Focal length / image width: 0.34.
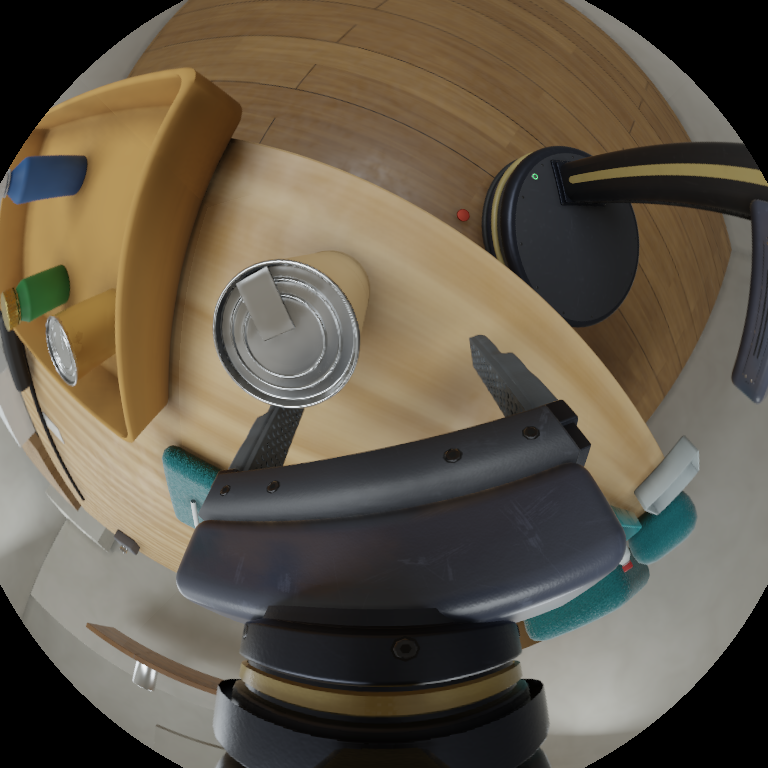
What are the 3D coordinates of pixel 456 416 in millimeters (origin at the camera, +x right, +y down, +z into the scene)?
(66, 29, 229)

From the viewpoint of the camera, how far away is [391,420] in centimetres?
23.0

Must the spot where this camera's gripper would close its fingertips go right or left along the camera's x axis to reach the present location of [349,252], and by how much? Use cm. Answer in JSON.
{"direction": "left", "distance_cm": 2.1}

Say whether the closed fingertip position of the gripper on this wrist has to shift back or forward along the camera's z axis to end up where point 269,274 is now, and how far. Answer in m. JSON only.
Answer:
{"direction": "back", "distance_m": 0.081}

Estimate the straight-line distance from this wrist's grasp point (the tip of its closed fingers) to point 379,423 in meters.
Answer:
0.09

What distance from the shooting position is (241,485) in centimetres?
7.0

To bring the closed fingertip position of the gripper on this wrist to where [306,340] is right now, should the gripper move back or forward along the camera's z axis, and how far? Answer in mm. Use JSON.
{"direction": "back", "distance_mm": 66}

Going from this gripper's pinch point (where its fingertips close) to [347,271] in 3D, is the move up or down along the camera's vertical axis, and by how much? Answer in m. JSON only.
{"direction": "up", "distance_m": 0.046}

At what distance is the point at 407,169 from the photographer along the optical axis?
2.104 ft

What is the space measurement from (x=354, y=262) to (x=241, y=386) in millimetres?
103

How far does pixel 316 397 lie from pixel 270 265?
5.3cm

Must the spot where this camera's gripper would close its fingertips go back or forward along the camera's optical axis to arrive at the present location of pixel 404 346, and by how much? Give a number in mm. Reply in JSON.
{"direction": "forward", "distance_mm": 38}

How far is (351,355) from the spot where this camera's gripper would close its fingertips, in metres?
0.06

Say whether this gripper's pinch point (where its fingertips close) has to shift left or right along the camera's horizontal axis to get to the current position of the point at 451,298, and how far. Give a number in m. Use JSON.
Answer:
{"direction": "right", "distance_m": 0.050}

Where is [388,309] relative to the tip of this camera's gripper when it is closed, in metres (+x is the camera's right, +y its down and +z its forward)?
(0.005, -0.048, 0.024)

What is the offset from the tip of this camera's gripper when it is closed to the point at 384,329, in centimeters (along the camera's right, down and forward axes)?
(0.2, -3.5, 3.1)

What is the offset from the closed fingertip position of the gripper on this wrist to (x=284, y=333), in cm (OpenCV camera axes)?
(-3.4, -1.3, -6.8)

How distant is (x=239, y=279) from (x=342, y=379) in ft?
0.17

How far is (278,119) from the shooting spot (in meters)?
0.51

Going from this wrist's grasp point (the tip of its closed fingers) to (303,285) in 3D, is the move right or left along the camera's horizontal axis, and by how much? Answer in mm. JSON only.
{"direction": "left", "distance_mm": 25}
